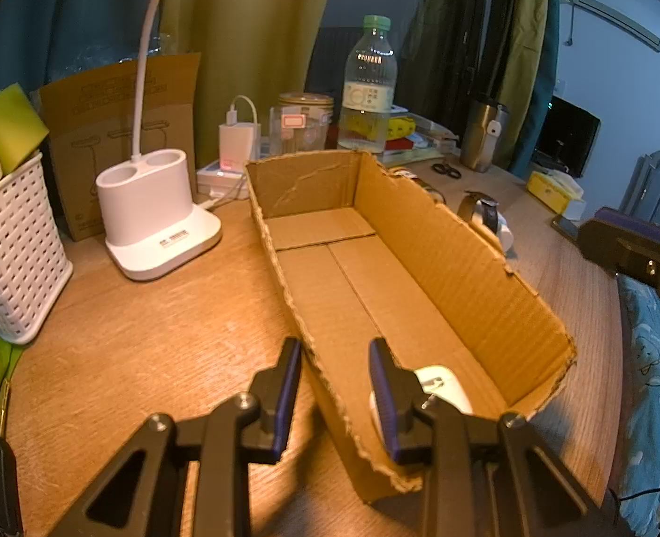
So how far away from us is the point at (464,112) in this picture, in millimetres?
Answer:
1000 millimetres
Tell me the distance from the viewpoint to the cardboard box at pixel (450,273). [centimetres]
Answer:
19.4 centimetres
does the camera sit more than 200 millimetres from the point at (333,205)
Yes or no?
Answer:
Yes
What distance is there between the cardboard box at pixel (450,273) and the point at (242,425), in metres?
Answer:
0.171 metres
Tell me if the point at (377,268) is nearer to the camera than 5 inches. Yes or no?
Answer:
No
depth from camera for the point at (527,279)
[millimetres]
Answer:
267 millimetres
